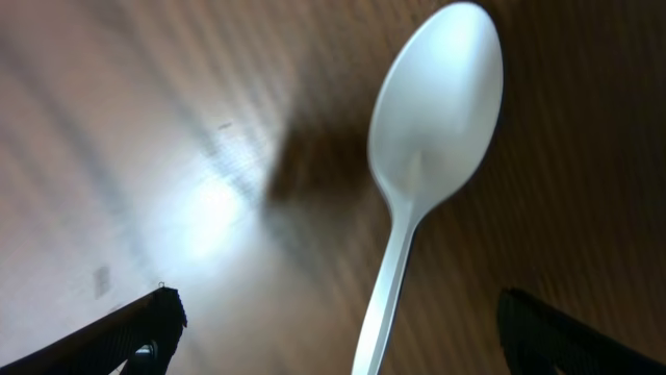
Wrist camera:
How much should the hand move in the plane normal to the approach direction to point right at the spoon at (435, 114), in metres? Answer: 0.031 m right, 0.047 m up.
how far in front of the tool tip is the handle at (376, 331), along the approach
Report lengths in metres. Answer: 0.030 m.
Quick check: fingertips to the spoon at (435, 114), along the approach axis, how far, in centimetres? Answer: 3.1 cm.
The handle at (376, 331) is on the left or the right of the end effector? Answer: Right.
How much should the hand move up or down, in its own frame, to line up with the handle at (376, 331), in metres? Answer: 0.044 m down.
